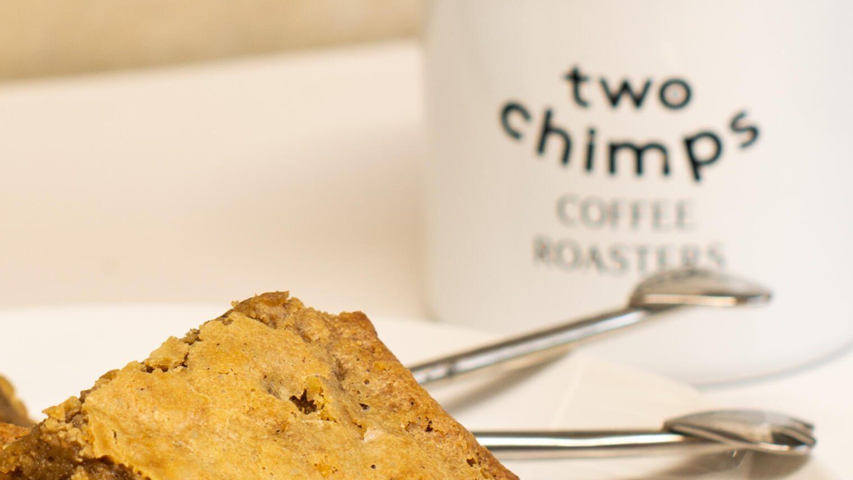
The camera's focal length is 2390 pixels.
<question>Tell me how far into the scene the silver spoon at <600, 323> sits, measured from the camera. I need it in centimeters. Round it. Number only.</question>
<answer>38</answer>
